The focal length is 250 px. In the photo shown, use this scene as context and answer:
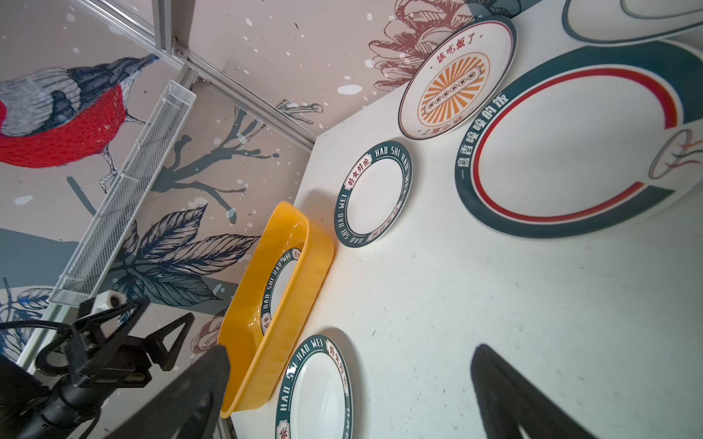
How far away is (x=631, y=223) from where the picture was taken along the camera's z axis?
0.17 m

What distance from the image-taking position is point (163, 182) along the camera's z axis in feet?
1.97

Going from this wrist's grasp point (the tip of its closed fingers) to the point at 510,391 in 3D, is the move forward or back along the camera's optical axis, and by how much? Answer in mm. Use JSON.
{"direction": "back", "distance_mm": 22}

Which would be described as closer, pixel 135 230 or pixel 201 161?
pixel 135 230

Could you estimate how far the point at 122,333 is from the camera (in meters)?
0.31

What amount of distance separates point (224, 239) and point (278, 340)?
372mm

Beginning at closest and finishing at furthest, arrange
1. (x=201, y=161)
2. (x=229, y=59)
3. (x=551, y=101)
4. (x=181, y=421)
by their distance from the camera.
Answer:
1. (x=181, y=421)
2. (x=551, y=101)
3. (x=229, y=59)
4. (x=201, y=161)

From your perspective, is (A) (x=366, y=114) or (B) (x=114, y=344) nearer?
(B) (x=114, y=344)

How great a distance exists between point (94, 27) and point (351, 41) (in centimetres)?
56.7

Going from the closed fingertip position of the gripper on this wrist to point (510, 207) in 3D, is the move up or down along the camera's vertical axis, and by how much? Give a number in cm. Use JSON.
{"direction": "up", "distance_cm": 5.8}

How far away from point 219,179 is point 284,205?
249 mm

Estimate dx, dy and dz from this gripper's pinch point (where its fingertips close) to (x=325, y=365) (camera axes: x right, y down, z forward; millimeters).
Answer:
(-35, 155, 268)

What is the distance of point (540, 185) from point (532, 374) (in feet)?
0.49

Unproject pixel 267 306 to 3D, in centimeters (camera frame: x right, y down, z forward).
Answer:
(-18.6, 19.0, 55.3)

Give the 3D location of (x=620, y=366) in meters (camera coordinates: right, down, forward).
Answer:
(0.171, 0.090, 0.156)

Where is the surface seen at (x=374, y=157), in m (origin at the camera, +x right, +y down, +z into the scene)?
(0.044, -0.098, 0.443)

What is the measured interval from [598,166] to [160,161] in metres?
0.71

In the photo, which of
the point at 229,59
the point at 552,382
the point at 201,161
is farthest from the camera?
the point at 201,161

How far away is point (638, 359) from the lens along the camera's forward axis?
0.15 metres

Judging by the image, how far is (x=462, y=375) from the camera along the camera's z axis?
0.730 feet

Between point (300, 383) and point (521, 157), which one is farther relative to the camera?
point (300, 383)

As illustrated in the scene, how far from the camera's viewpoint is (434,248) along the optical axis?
29.4 cm

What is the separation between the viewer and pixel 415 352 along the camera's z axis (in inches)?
10.47

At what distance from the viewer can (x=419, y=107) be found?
1.320ft

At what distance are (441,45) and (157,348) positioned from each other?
64.1 centimetres

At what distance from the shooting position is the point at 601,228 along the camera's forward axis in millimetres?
176

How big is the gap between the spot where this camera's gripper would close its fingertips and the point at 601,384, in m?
0.18
